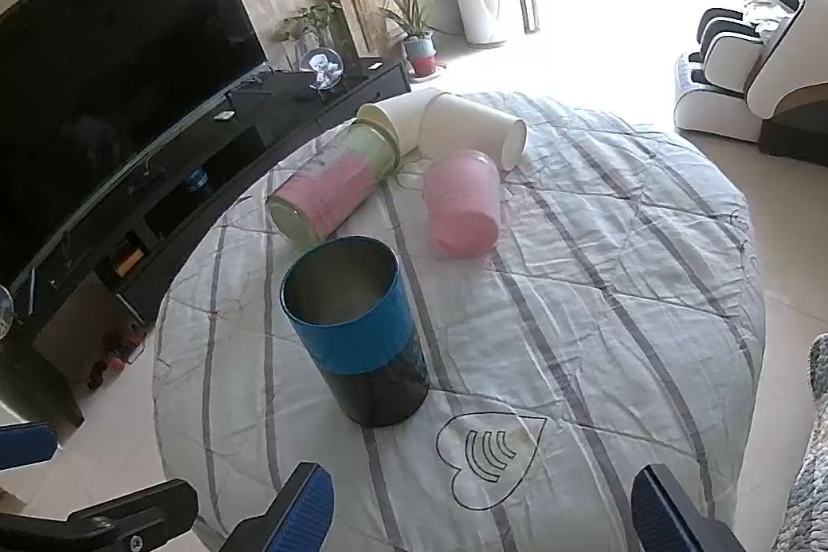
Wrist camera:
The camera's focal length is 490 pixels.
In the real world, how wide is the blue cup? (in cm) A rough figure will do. It measures about 6 cm.
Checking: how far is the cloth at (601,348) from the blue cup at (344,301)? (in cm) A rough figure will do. Around 17 cm.
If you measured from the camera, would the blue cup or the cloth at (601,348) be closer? The blue cup sits closer.
